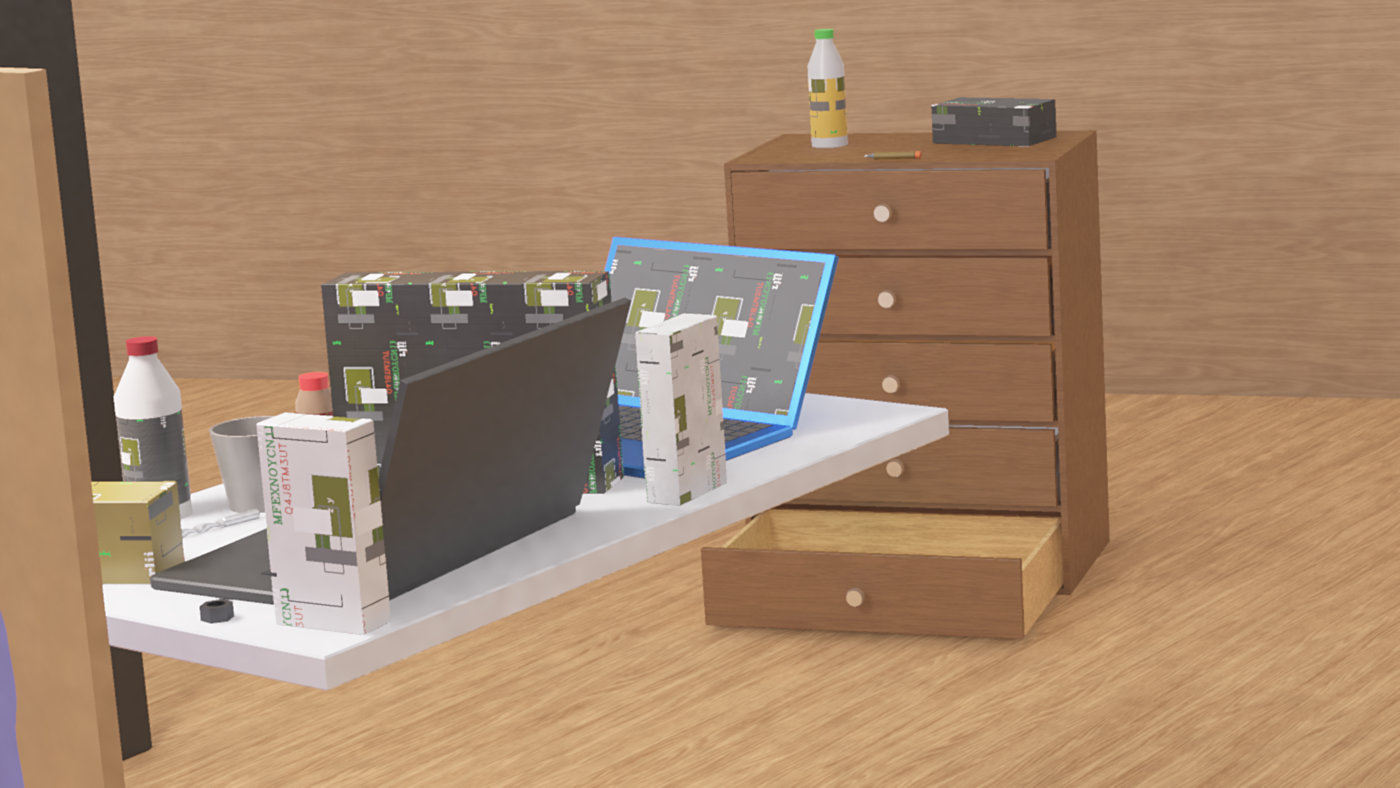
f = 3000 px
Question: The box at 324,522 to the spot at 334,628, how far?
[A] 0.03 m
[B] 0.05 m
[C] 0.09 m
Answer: C

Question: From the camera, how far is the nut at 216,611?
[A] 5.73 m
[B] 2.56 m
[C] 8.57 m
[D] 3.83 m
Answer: B

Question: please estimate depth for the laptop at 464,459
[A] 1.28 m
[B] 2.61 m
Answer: B

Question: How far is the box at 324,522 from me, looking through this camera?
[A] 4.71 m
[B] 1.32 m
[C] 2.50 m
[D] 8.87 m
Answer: C

